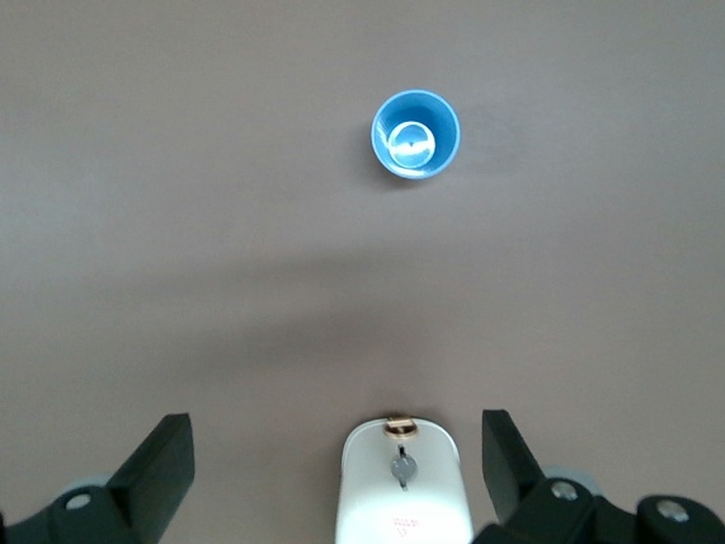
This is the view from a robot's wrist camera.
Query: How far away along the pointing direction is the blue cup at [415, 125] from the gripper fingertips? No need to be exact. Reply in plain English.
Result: Ignoring sideways offset, the blue cup at [415, 125] is ahead of the fingertips along the gripper's pointing direction by 40 centimeters.
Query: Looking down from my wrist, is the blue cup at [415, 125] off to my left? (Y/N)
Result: N
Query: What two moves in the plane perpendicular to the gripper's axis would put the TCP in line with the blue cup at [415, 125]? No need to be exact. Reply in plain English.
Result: To center the blue cup at [415, 125] on the tool axis, the gripper moves 7 centimeters to the right and 14 centimeters up.
